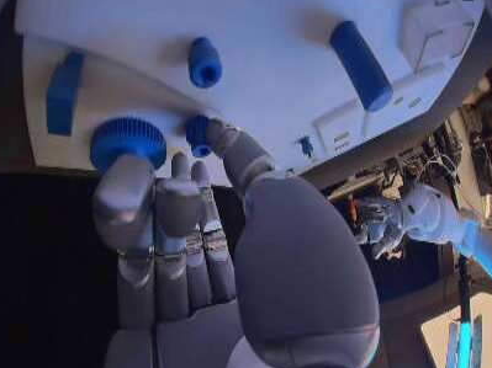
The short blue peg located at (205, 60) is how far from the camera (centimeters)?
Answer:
Roughly 5.0 cm.
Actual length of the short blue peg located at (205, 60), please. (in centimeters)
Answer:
My estimate is 1.8 cm.
